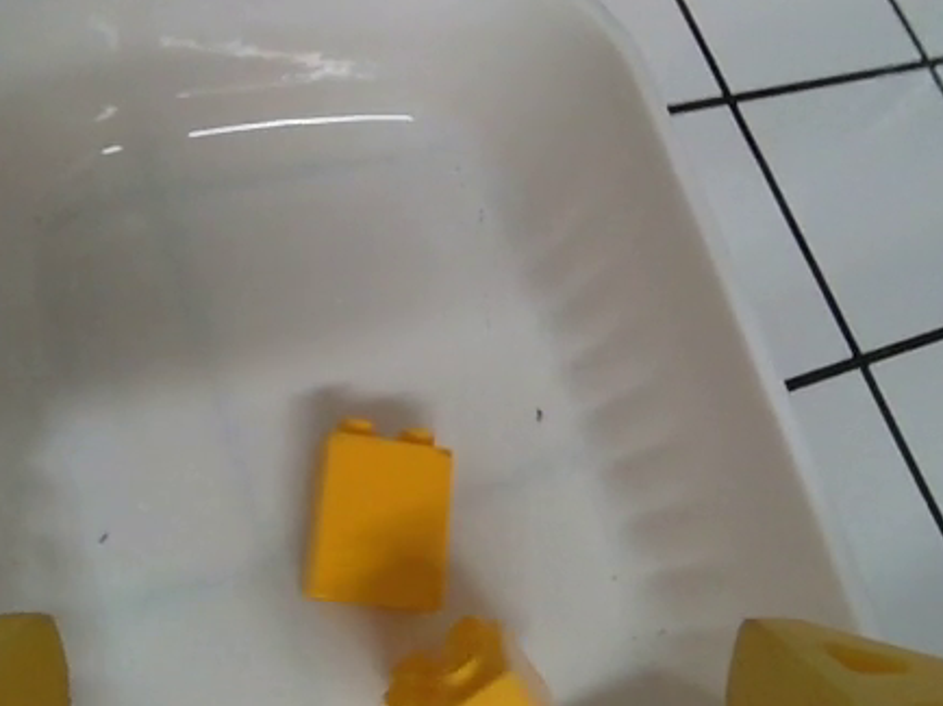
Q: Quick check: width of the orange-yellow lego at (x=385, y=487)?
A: 3.1 centimeters
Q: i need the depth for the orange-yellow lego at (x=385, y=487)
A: 20.4 centimeters
